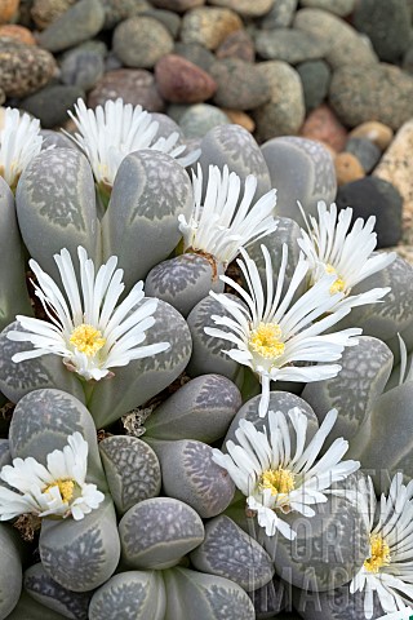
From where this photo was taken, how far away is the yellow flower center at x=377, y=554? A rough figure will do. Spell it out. two hundred fifty-two millimetres
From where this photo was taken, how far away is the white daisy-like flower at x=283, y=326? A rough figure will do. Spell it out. two hundred fifty-three millimetres
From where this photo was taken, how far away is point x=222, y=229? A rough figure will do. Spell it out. two hundred fifty-eight millimetres
